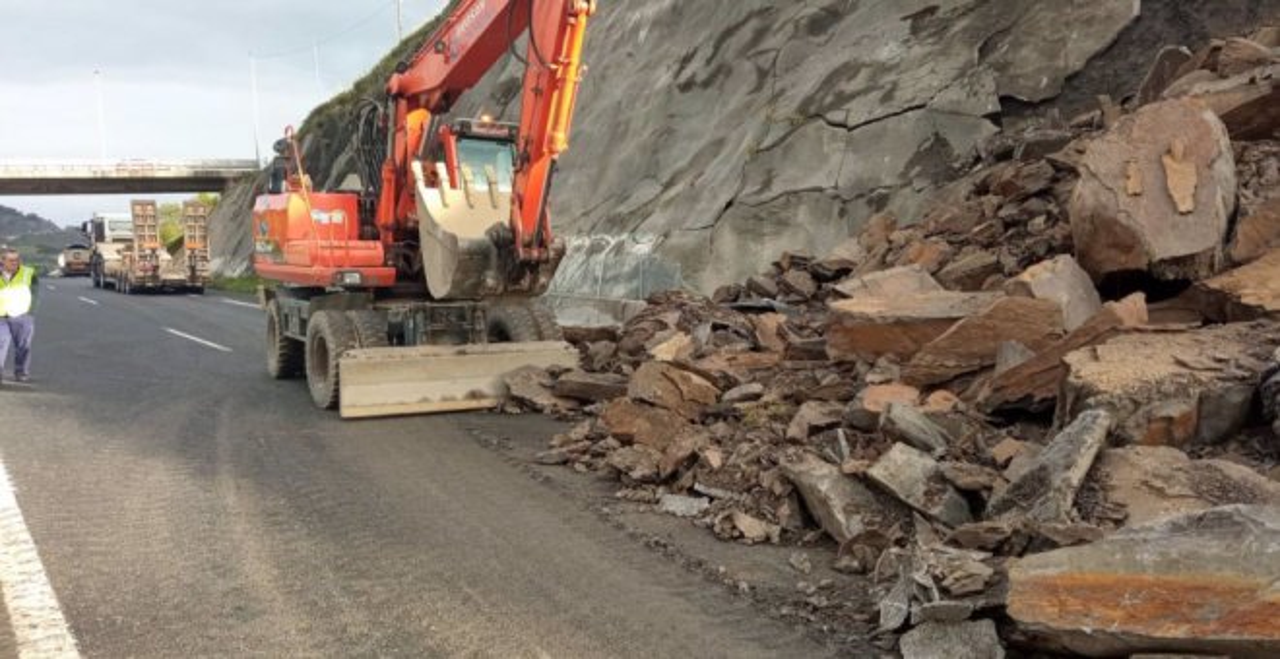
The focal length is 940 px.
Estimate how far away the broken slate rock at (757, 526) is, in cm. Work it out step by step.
Endpoints: (731, 520), (779, 539)
Physical span ≈ 30.2 cm
Span in pixels = √((779 − 731)² + (539 − 520)²) = 52 px
Distance = focal length × physical span ÷ span in pixels = 940 × 30.2 ÷ 52 = 545.9 cm
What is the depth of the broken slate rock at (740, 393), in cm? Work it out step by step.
Endpoints: (720, 397), (765, 389)
Physical span ≈ 36.7 cm
Span in pixels = √((765 − 720)² + (397 − 389)²) = 46 px
Distance = focal length × physical span ÷ span in pixels = 940 × 36.7 ÷ 46 = 750.0 cm
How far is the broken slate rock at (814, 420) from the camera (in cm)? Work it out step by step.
Endpoints: (784, 434), (842, 405)
Physical span ≈ 45.1 cm
Span in pixels = √((842 − 784)² + (434 − 405)²) = 65 px
Distance = focal length × physical span ÷ span in pixels = 940 × 45.1 ÷ 65 = 652.2 cm
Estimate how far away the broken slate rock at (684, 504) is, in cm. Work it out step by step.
Endpoints: (658, 502), (709, 508)
Physical span ≈ 32.2 cm
Span in pixels = √((709 − 658)² + (508 − 502)²) = 51 px
Distance = focal length × physical span ÷ span in pixels = 940 × 32.2 ÷ 51 = 593.5 cm
